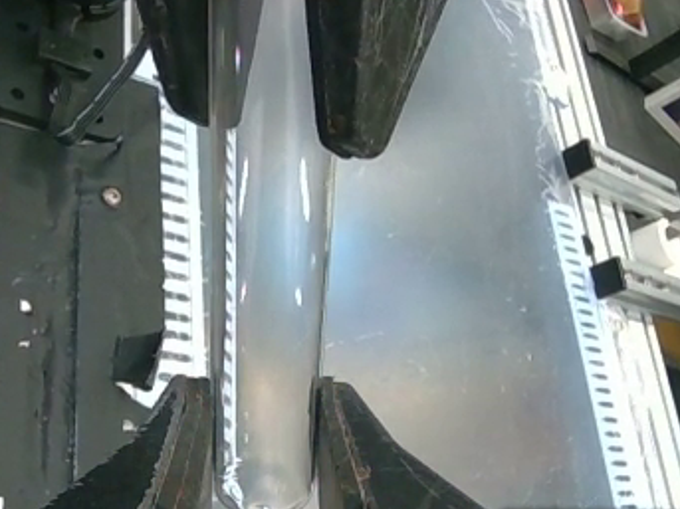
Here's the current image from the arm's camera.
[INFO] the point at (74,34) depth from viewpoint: 39 cm
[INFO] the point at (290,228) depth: 12 cm
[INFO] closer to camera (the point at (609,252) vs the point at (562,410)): the point at (562,410)
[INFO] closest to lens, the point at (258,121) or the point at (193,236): the point at (258,121)
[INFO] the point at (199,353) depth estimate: 38 cm
